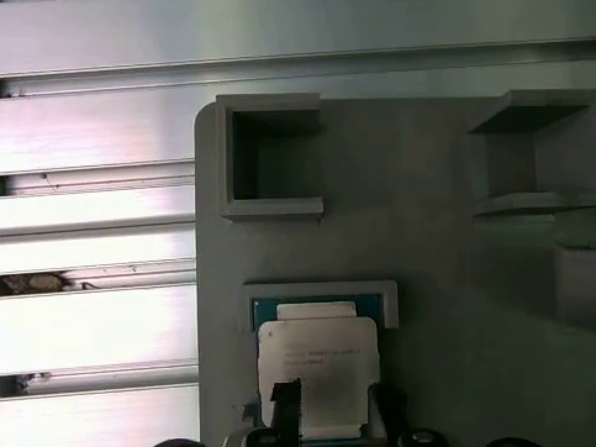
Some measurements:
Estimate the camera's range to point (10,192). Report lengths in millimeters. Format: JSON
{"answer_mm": 200}
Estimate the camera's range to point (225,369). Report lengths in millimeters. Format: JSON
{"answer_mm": 188}
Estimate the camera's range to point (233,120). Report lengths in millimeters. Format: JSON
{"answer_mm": 157}
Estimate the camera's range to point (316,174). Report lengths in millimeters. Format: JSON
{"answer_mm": 192}
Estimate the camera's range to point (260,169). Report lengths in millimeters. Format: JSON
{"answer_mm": 191}
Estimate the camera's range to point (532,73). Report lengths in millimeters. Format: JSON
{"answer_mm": 198}
